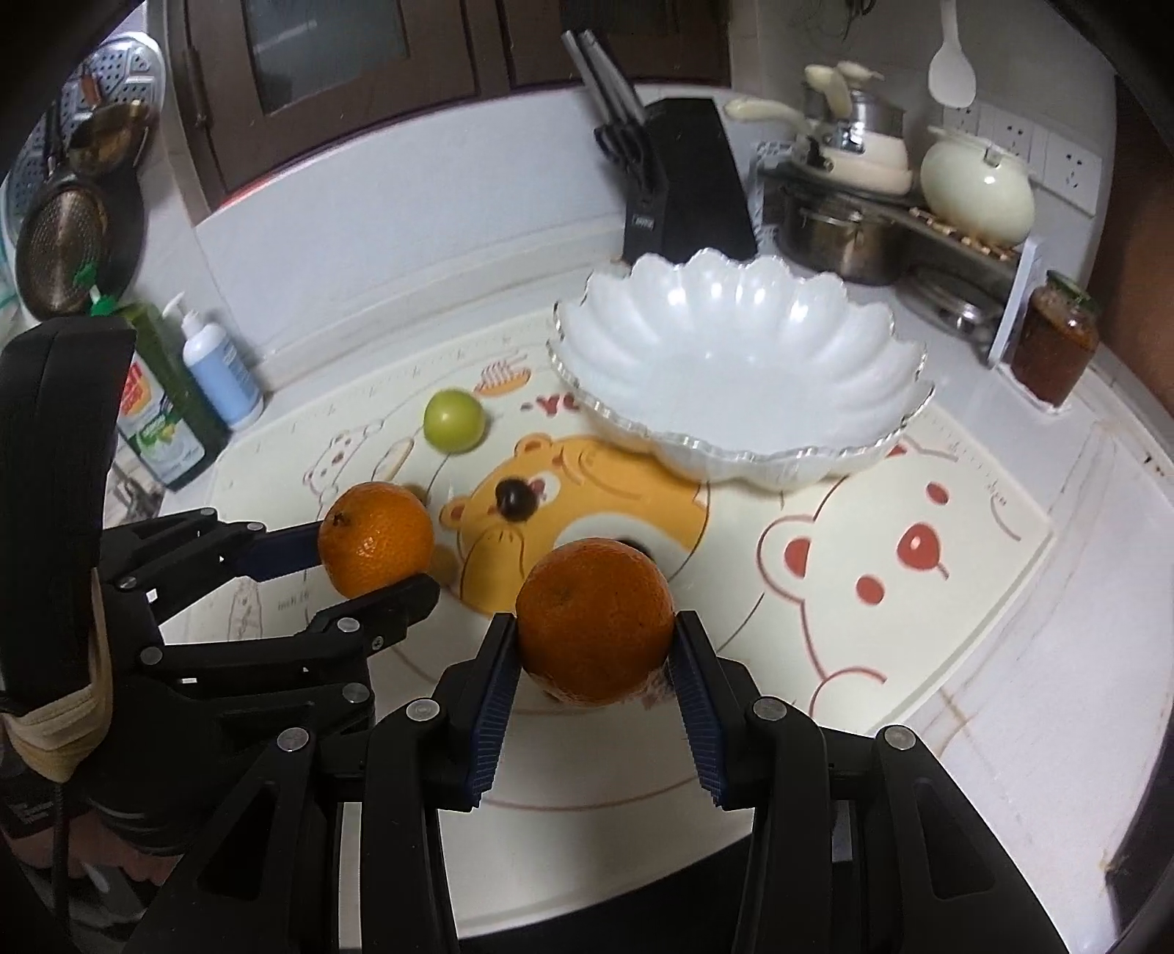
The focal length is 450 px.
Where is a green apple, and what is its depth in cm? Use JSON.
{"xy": [454, 415], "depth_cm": 30.9}
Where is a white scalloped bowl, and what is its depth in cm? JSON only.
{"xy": [715, 365], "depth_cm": 36.5}
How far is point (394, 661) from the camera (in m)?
0.235
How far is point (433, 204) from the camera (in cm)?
42.1
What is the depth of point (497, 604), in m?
0.254
